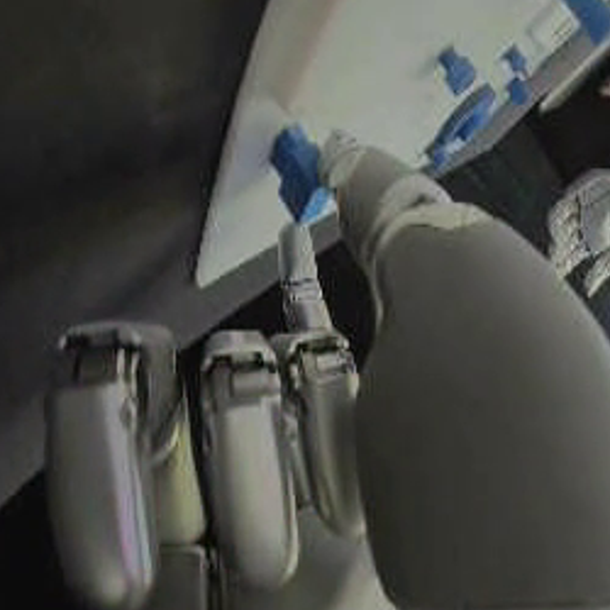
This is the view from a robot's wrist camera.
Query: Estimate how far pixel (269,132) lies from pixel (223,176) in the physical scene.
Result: Roughly 21 millimetres.
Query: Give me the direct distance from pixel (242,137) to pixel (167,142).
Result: Roughly 25 millimetres.
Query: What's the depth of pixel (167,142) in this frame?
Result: Roughly 94 millimetres.
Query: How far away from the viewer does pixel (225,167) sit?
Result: Roughly 114 millimetres.
